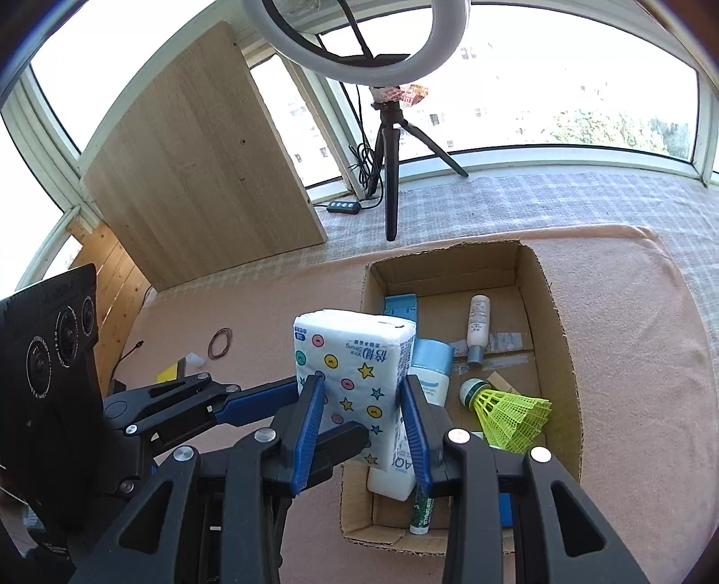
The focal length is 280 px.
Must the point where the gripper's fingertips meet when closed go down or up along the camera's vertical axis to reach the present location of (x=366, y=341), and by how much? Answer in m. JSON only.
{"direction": "up", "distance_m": 0.025}

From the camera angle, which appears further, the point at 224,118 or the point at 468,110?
the point at 468,110

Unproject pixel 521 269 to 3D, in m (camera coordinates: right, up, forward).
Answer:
(0.166, 0.044, 0.251)

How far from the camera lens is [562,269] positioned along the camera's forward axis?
265 mm

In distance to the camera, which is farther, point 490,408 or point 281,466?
point 490,408

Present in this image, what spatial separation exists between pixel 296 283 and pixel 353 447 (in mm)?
329

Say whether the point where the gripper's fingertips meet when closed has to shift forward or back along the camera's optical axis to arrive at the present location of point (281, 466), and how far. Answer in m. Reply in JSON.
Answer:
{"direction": "back", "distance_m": 0.061}

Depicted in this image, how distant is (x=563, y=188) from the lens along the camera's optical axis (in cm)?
33.0

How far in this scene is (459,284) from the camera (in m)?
0.29

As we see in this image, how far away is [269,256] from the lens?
1.591 feet

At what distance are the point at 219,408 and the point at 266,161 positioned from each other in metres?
0.36

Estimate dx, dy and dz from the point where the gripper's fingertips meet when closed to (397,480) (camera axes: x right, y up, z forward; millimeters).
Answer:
(28, -100, 63)

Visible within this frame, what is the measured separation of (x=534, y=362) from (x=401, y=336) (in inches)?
7.62

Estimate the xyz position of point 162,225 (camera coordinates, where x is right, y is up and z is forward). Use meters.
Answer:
(-0.419, 0.183, 0.455)

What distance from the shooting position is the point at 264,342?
36.9 centimetres

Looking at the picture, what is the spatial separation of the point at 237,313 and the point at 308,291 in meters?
0.14

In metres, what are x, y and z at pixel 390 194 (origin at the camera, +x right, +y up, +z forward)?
(0.041, 0.162, 0.356)

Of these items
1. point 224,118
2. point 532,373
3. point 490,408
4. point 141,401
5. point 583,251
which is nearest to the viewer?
point 141,401

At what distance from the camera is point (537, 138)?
1.197 ft

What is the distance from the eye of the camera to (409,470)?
7.63 inches

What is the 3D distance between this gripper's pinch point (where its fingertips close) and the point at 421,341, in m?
0.13

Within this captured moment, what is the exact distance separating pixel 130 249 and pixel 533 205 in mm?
874

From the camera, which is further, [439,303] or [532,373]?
[439,303]

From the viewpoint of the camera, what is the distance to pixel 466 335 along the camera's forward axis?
0.27 metres

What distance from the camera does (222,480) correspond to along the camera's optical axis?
6.2cm

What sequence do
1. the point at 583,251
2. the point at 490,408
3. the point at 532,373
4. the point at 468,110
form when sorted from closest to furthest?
1. the point at 490,408
2. the point at 532,373
3. the point at 583,251
4. the point at 468,110

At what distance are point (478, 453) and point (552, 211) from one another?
0.40 meters
